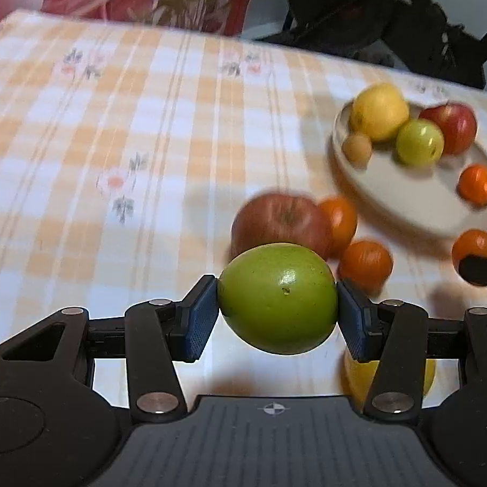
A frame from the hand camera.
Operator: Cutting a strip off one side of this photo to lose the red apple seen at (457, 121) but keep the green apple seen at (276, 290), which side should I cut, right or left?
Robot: Right
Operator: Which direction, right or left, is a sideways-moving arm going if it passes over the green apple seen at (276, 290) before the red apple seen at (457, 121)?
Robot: Right
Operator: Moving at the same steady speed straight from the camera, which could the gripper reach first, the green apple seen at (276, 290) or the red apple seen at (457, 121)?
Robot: The green apple
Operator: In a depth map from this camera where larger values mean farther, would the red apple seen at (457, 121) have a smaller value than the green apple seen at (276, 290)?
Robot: No
